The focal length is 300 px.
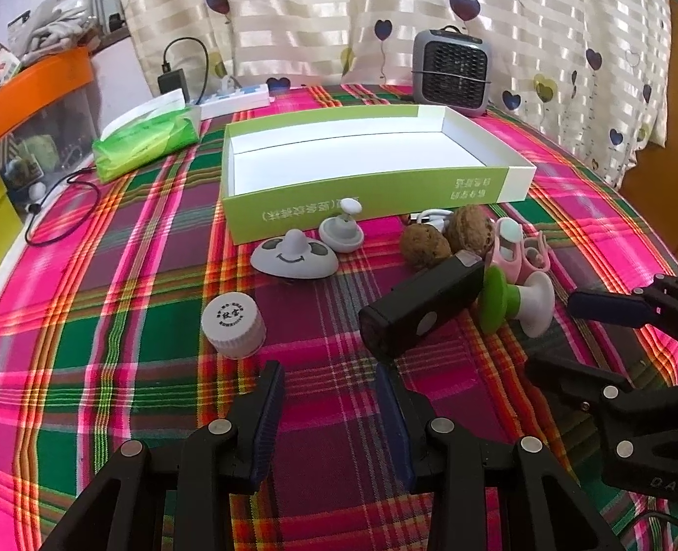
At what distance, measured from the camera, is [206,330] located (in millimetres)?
121

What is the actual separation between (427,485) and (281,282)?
125 mm

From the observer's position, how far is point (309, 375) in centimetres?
12.7

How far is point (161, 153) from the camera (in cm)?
28.2

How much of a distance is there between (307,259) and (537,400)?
13.3 centimetres

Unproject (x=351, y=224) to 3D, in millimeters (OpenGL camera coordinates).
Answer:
(7, 28, -167)

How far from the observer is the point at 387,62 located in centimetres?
47.6

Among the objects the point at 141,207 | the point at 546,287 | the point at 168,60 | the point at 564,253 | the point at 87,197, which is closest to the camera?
the point at 546,287

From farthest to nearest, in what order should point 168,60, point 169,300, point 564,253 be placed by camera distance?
point 168,60 → point 564,253 → point 169,300

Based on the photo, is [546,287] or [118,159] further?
[118,159]

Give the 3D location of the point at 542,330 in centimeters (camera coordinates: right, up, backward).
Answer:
(10.0, -2.6, -12.3)

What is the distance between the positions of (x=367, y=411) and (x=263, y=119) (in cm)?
26.3

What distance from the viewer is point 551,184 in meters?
0.26

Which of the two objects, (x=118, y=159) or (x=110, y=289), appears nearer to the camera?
(x=110, y=289)

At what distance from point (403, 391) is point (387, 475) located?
0.04 meters

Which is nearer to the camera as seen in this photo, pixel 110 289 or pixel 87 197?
pixel 110 289

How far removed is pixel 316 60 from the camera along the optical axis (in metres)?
0.46

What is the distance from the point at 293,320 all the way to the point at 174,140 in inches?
10.88

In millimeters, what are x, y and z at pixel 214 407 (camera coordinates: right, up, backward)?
(-54, -57, -115)

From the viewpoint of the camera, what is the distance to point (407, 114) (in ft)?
0.95

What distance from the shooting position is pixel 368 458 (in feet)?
0.33

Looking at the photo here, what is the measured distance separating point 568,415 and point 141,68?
2.310 feet

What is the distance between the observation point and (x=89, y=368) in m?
0.12
